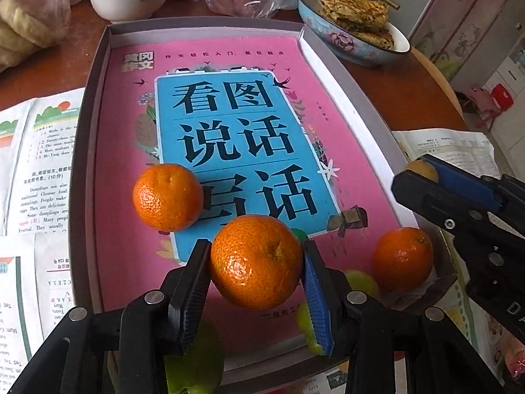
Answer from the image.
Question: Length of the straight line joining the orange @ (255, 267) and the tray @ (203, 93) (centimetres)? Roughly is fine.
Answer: 17 cm

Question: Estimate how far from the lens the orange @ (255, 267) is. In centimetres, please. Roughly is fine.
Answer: 10 cm

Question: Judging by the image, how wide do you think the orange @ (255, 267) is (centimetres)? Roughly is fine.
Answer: 4 cm

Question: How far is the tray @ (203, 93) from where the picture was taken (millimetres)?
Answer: 215 mm

